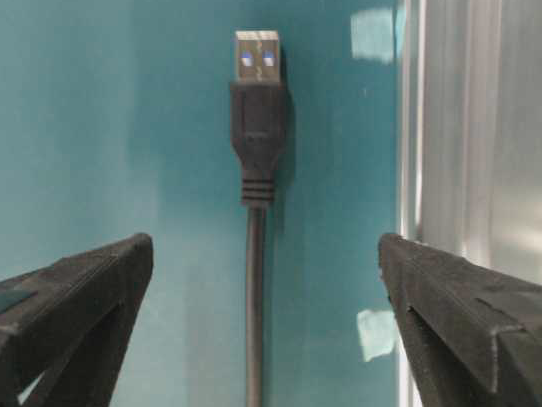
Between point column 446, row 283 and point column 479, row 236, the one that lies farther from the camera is point column 479, row 236.
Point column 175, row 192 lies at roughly 19.1 cm from the camera.
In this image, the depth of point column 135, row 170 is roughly 18.9 cm.
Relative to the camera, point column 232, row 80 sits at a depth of 18.3 cm.
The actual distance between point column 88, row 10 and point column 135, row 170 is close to 4.5 cm.
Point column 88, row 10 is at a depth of 17.9 cm.
